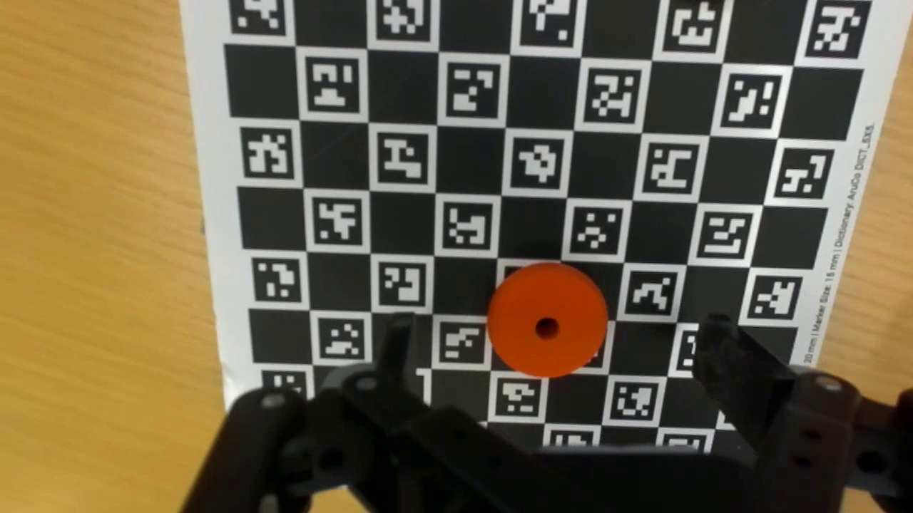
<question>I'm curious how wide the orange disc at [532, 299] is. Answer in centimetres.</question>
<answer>About 3.7 centimetres</answer>
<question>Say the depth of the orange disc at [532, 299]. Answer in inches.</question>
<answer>About 6.2 inches</answer>
